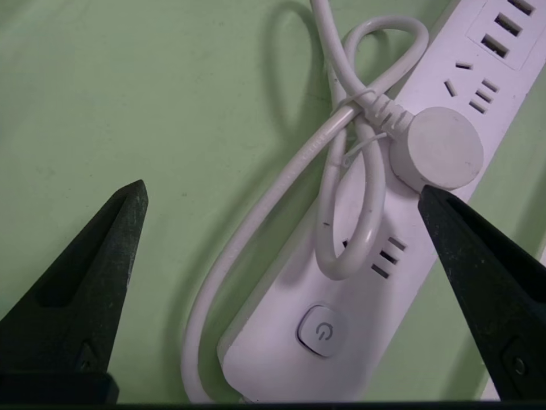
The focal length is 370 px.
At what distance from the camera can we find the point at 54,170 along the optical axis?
0.507 feet

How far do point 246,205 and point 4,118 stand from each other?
0.373 ft

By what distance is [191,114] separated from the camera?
0.17 metres

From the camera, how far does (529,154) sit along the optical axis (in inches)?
7.74

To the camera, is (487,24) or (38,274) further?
(487,24)

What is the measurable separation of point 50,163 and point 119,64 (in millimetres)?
56

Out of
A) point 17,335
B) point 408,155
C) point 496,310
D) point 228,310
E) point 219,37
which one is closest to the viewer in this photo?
point 17,335

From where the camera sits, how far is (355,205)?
138 millimetres

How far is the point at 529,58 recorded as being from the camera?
16.9 cm

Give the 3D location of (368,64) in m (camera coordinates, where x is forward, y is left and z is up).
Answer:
(0.191, -0.049, 0.072)

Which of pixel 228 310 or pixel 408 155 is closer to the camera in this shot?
pixel 408 155

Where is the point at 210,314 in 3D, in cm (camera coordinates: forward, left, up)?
(15.3, 2.6, -4.6)

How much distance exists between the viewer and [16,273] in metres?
0.14

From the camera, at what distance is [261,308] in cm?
12.8

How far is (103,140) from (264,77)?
0.08 m

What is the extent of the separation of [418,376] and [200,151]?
140 mm

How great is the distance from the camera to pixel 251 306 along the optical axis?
13.4 centimetres
